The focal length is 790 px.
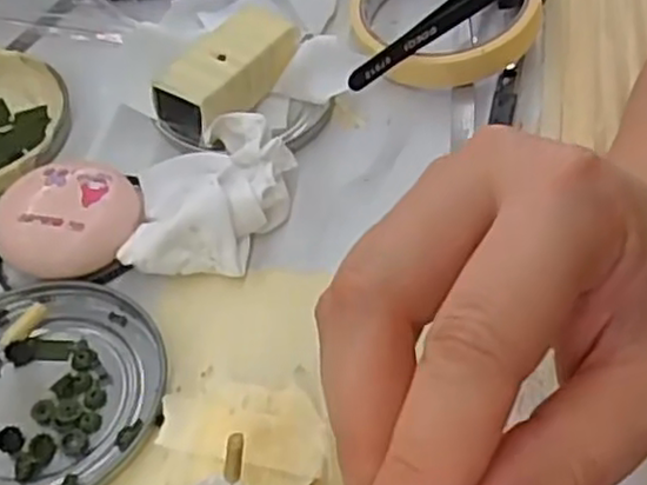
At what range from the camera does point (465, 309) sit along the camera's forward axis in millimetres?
139

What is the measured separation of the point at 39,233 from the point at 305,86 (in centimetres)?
12.3

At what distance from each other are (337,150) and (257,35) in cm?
5.8

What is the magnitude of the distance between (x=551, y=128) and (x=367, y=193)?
0.283ft

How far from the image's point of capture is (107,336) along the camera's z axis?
29.2 cm

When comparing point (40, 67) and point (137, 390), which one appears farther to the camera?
point (40, 67)

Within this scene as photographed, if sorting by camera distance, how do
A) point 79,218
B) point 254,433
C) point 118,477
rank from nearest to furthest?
point 254,433, point 118,477, point 79,218

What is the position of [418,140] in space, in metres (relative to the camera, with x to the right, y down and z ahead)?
(0.042, -0.044, 0.342)

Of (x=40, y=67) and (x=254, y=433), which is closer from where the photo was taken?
(x=254, y=433)

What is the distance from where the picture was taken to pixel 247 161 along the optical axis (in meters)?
0.313

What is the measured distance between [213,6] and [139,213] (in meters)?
0.131

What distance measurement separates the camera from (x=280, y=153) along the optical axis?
0.315m

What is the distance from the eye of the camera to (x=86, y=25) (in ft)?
1.254

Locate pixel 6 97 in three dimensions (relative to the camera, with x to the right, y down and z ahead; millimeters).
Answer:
(-136, -64, 367)

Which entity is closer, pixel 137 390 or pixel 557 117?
pixel 137 390

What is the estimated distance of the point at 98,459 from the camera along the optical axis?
265mm

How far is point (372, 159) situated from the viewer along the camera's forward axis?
33.5 centimetres

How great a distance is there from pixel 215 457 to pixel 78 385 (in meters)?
0.073

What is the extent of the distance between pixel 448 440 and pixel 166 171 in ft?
0.679

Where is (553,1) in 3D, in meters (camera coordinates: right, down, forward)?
(0.113, -0.119, 0.375)

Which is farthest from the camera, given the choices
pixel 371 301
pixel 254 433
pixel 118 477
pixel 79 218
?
pixel 79 218

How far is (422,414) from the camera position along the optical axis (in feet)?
0.446

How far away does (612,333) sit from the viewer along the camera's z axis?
0.525 ft
